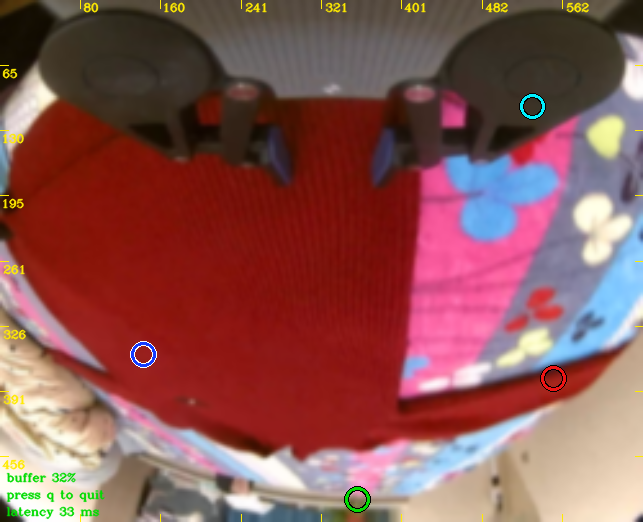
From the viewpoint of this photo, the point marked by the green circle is 142.7 cm away.
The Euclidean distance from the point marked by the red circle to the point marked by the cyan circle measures 37.8 cm.
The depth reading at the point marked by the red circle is 27.6 cm.
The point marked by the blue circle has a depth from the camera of 32.6 cm.
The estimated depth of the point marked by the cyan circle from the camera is 5.4 cm.
